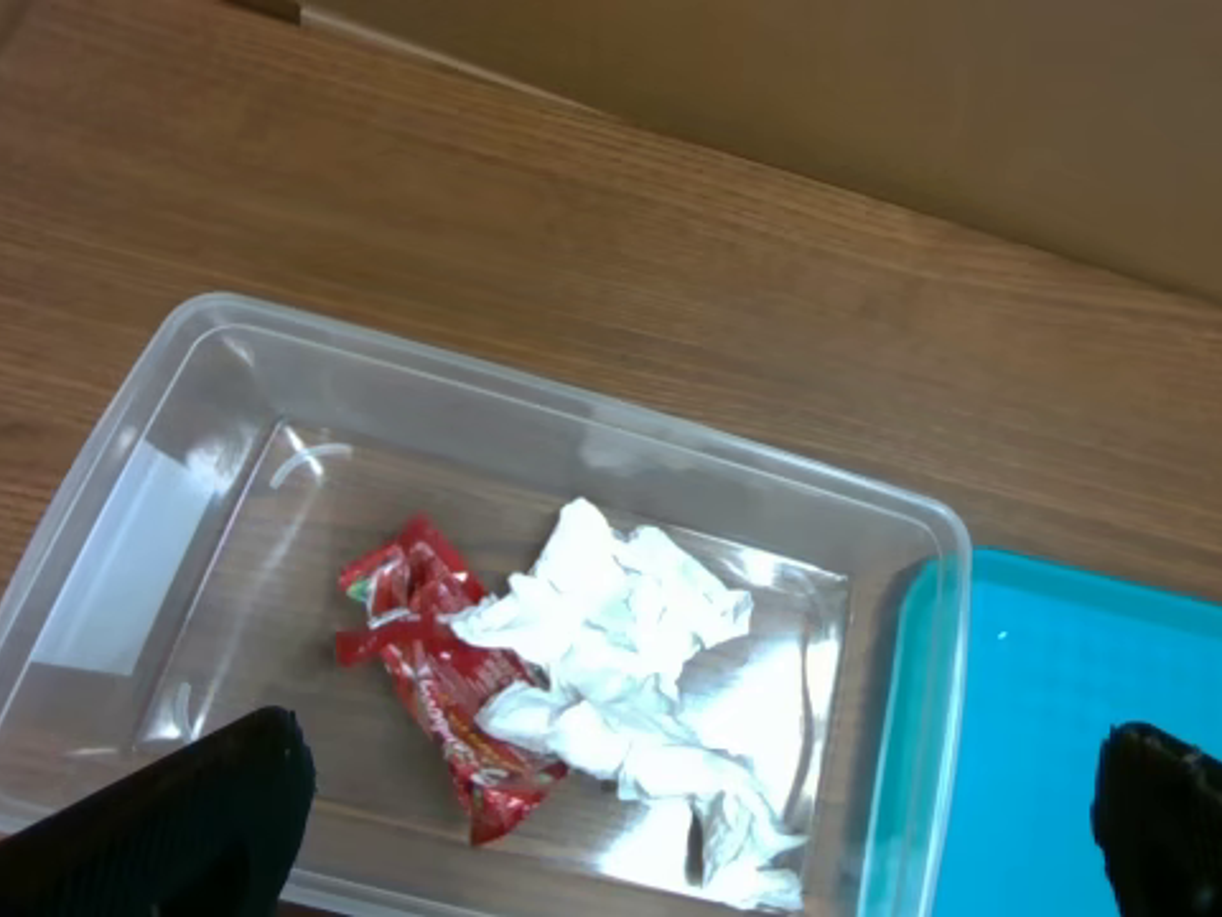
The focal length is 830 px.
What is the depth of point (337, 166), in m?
0.443
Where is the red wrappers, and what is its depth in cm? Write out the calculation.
Position in the image: (439, 676)
Opposite edges: (361, 555), (541, 799)
Span in pixels = sqrt((541 - 361)**2 + (799 - 555)**2) = 303 px
Real span ~ 12.7 cm
Distance from the camera = focal length * real span / span in pixels = 830 * 12.7 / 303 = 34.8 cm
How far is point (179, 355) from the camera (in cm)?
30.7
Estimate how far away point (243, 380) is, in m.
0.350
